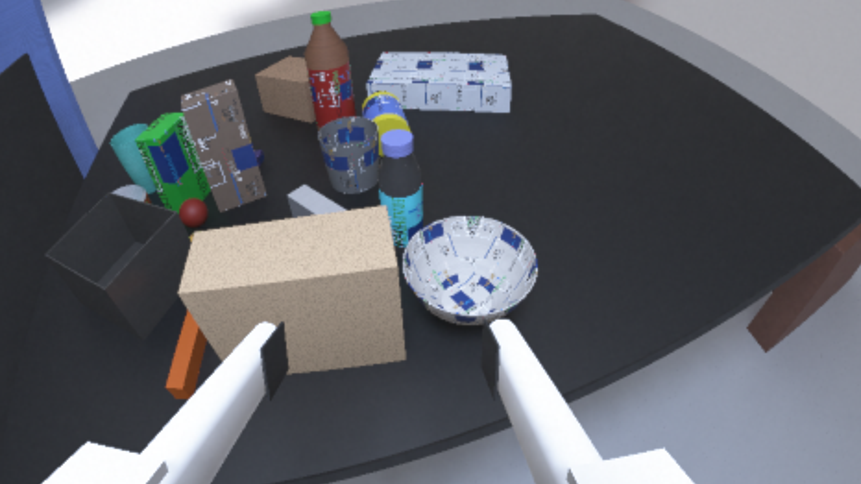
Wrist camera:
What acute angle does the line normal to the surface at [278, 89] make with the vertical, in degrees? 90
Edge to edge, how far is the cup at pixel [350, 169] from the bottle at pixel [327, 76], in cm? 8.2
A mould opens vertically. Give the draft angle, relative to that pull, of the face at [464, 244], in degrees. 31
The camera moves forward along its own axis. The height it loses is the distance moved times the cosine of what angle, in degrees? 45
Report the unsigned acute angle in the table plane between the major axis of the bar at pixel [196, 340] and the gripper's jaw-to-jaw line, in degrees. 88
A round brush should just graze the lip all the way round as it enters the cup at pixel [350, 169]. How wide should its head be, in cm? 7.5
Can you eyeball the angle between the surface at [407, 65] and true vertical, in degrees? 90
